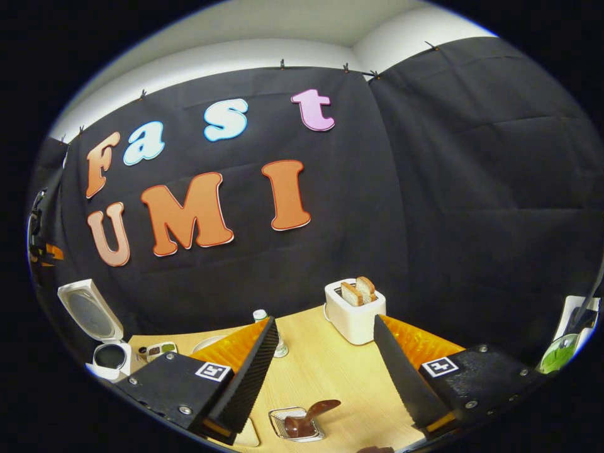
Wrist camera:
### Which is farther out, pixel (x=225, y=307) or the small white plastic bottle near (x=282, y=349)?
pixel (x=225, y=307)

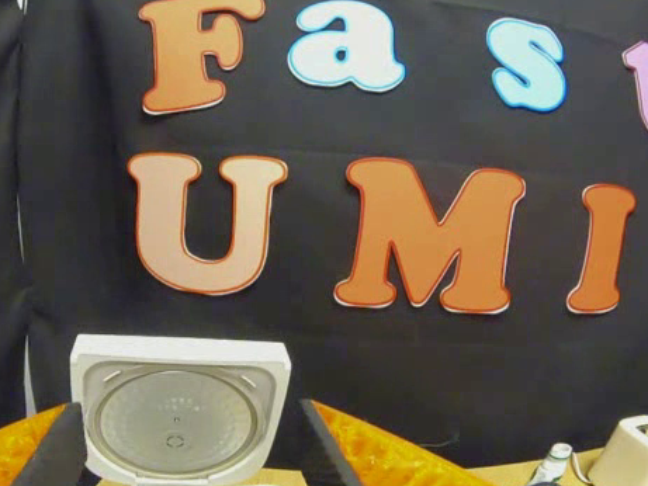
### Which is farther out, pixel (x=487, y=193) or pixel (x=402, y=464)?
pixel (x=487, y=193)

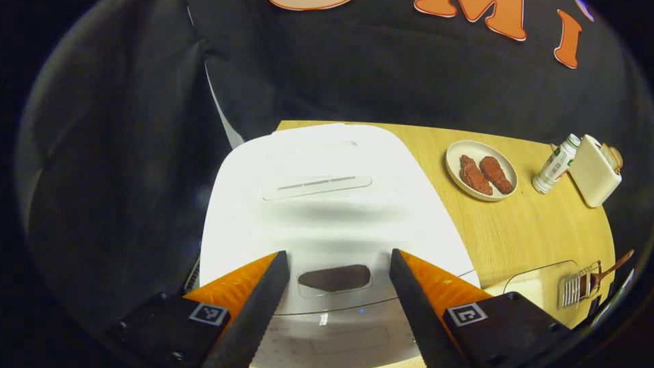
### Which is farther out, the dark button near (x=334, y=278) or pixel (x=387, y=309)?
the dark button near (x=334, y=278)

